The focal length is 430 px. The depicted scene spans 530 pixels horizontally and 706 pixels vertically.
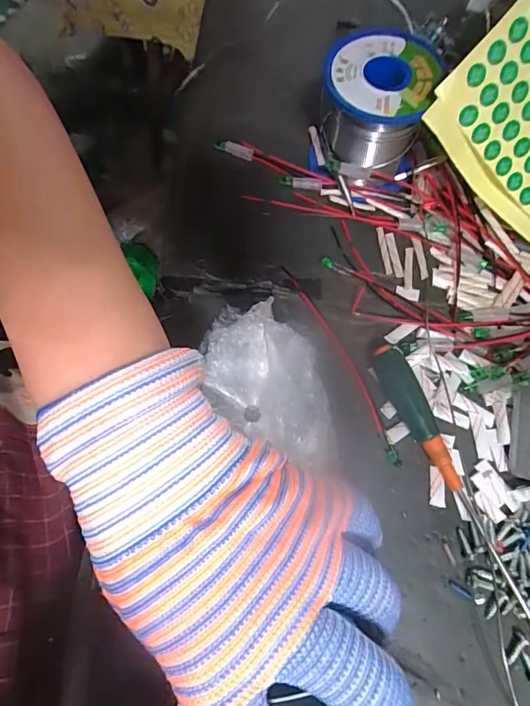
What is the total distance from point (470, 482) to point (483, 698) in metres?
0.09

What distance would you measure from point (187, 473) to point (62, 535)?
0.20m

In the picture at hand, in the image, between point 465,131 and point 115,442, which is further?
point 465,131

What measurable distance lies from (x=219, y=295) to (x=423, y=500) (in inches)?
6.05

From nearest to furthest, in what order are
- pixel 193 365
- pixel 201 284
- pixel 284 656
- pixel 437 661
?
pixel 284 656 → pixel 193 365 → pixel 437 661 → pixel 201 284

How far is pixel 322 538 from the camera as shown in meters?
0.15

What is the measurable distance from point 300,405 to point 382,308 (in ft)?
0.29

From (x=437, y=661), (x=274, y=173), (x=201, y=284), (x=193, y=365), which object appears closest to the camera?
(x=193, y=365)

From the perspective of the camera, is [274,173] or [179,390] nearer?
[179,390]

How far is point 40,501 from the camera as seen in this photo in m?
0.30

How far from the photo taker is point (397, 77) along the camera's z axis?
0.761 ft

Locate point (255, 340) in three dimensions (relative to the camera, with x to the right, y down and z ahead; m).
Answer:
(-0.004, -0.005, 0.189)

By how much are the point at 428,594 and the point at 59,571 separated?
0.22 m

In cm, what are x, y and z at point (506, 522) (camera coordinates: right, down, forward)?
(11.6, 8.2, 20.8)

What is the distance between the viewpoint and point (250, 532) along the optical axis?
0.14 metres

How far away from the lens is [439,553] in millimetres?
205

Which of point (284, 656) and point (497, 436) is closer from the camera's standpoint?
point (284, 656)

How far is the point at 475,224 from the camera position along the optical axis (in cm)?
26.4

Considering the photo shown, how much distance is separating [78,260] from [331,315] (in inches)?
5.40

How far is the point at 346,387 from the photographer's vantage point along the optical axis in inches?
8.95

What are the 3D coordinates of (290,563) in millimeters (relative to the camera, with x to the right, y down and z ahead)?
(8, 70, 143)

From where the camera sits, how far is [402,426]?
223 millimetres

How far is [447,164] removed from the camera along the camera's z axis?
0.908 ft
